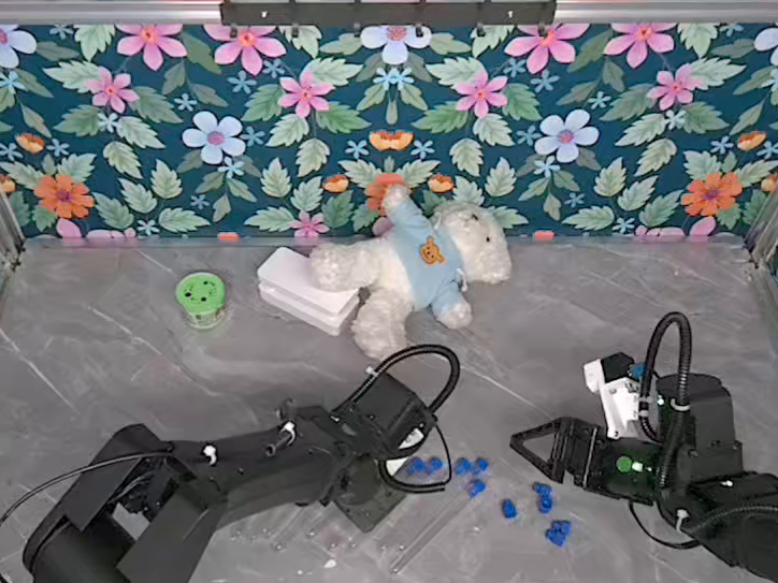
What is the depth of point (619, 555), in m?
0.914
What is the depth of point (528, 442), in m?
0.846
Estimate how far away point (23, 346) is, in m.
1.110
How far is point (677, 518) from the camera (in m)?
0.671
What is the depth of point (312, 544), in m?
0.923
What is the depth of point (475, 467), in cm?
97.8
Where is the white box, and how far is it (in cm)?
(286, 278), 112.2 cm
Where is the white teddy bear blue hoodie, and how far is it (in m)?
(421, 259), 1.093 m
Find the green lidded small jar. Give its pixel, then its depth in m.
(201, 296), 1.096 m
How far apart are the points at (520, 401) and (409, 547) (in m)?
0.261
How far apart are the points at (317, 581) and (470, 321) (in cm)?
40.9
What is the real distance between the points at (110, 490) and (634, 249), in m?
0.956
